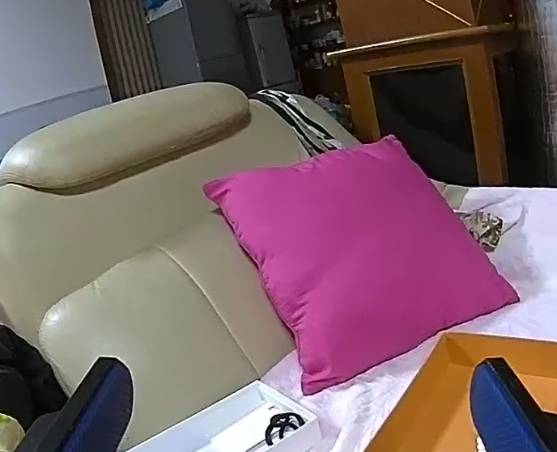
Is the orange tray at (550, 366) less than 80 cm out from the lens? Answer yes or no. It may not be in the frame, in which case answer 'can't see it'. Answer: yes
